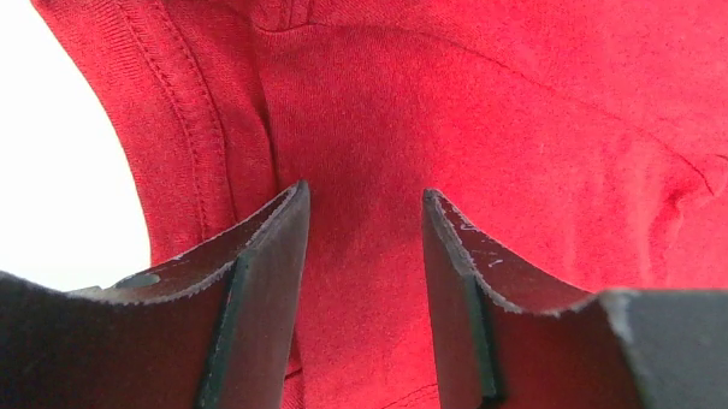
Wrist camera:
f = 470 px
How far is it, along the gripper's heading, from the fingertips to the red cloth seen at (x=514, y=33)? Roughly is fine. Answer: About 5 cm.
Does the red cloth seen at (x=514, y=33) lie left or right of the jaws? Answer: Going by the photo, right.
